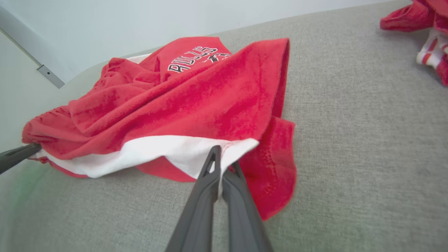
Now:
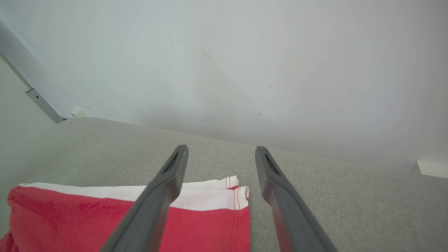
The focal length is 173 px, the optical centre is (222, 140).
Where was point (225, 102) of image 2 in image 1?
[224, 25]
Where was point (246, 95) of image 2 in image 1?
[243, 10]
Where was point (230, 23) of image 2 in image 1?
out of view
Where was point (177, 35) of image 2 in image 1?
out of view
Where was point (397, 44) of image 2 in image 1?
out of view
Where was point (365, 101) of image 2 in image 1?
out of view
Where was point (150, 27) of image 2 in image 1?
out of view
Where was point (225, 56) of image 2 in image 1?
out of view
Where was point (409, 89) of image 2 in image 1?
out of view
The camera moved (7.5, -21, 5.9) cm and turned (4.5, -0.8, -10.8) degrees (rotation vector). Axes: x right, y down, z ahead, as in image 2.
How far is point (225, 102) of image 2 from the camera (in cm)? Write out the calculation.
Match in image 1: (224, 25)
Lens distortion: small
Corrected for the turn = (224, 25) rotated by (-4.5, 0.8, 10.8) degrees = (246, 46)
Parallax in y = 46 - 102 = -56 px
Pixels from centre = 46 - 140 = -94 px
Depth = (focal length · move down - pixels from centre · move ahead) / parallax = (173 · (-21) - (-94) · 5.9) / (-56) = (-3633 - (-554.6)) / (-56) = -3078.4 / (-56) = 55.0 cm
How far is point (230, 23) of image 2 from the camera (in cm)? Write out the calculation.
Match in image 1: out of view, so can't triangulate
Estimated depth ≈ 38.3 cm
